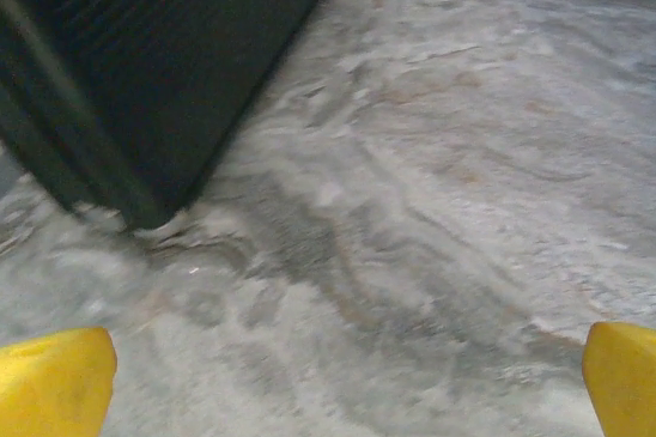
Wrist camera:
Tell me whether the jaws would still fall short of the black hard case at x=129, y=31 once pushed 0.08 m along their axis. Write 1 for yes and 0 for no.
1
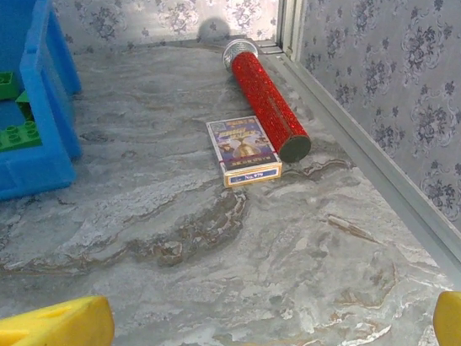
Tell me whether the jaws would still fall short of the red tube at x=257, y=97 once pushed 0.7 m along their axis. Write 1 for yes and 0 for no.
0
